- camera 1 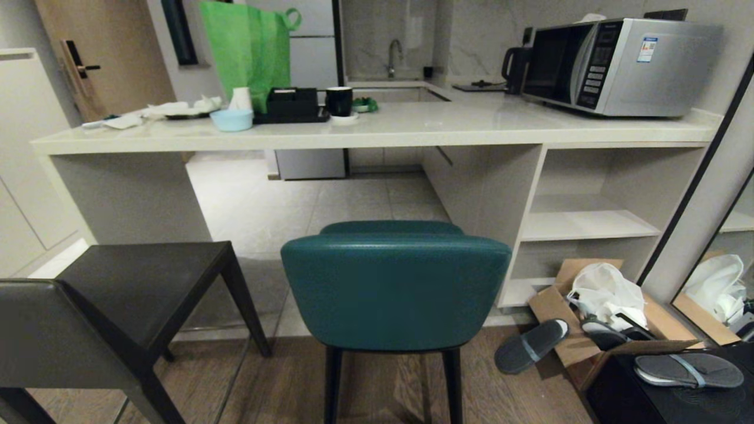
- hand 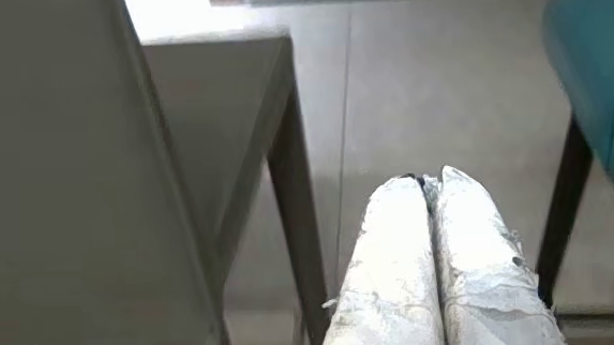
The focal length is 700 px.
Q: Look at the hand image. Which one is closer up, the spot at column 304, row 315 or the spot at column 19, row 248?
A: The spot at column 19, row 248
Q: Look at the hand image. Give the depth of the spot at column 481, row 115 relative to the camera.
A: 1.75 m
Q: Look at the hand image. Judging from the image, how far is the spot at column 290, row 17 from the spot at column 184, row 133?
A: 1.95 m
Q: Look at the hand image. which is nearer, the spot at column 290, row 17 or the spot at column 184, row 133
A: The spot at column 184, row 133
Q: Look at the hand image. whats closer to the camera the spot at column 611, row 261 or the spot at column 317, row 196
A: The spot at column 611, row 261
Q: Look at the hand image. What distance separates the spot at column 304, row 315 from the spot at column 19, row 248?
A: 0.64 m
